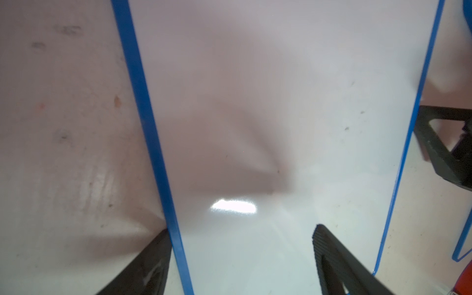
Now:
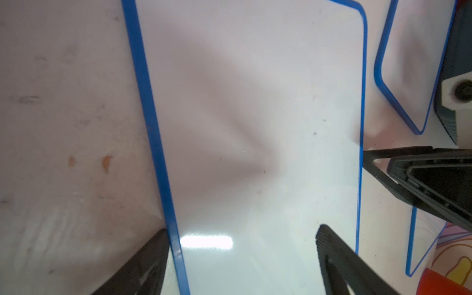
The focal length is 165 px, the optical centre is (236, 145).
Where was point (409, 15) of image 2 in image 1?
out of view
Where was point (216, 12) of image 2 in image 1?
out of view
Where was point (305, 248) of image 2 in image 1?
[343, 217]
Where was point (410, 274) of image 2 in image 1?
[457, 259]
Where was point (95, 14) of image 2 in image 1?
out of view
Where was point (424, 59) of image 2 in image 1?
out of view
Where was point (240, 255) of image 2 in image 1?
[275, 215]
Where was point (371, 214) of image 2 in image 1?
[424, 190]
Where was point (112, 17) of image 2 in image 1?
out of view
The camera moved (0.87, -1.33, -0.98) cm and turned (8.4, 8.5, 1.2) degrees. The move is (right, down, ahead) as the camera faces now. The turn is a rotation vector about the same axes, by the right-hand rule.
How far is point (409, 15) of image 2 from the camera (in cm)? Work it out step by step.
In image 1: out of view, so can't triangulate
Depth by eye ≈ 21.9 cm
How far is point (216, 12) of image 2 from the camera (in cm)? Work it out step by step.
In image 1: out of view, so can't triangulate
Depth by eye ≈ 9.6 cm
